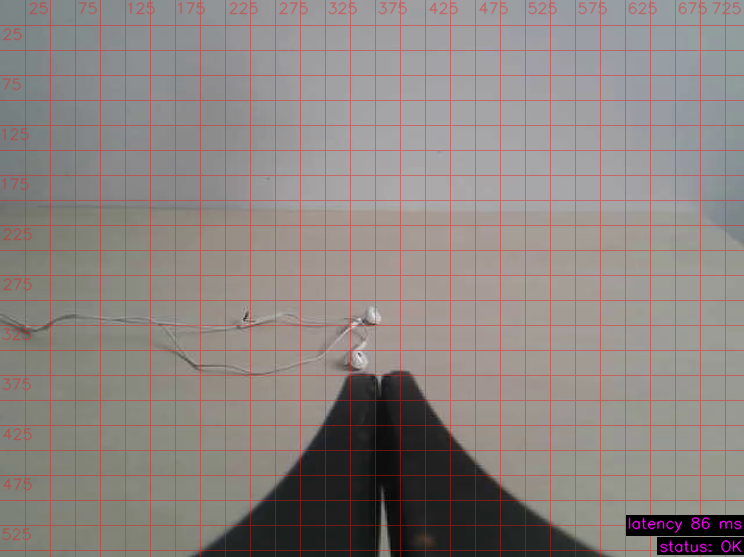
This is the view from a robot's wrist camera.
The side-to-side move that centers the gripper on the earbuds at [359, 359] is 0.7 centimetres to the left.
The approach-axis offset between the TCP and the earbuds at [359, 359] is 29.8 centimetres.
